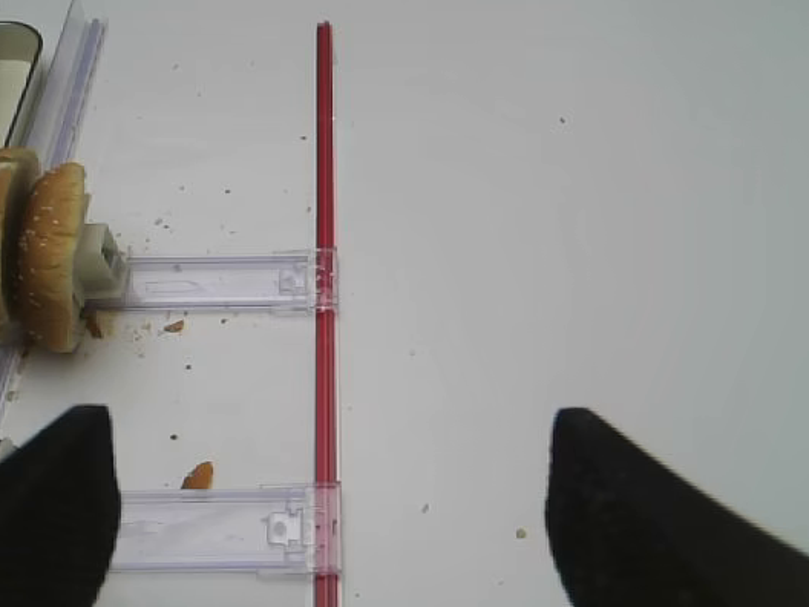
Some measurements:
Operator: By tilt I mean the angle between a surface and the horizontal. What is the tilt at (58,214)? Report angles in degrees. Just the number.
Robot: 14
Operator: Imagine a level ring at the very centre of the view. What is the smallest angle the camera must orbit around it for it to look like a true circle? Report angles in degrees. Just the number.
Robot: 33
